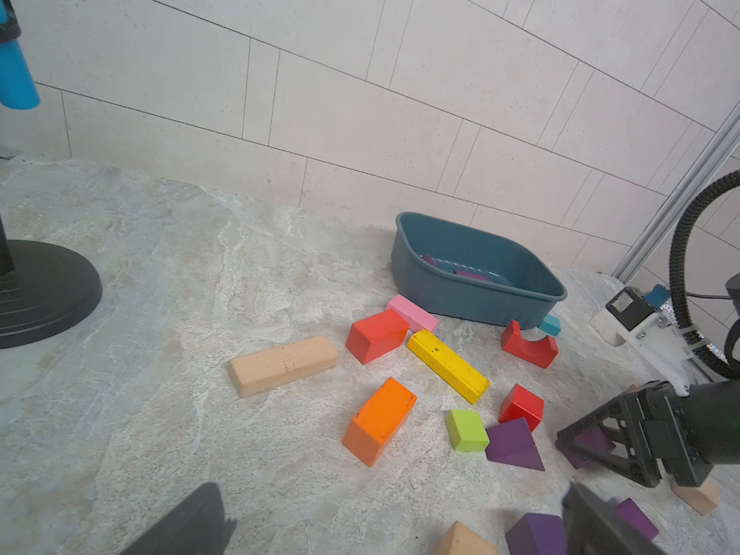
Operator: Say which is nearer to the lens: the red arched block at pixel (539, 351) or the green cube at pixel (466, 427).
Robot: green cube
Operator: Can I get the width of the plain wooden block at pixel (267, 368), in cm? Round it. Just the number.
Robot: 3
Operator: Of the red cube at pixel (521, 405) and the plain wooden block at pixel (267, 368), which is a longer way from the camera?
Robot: red cube
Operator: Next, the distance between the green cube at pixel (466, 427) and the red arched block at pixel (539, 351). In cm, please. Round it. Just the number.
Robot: 20
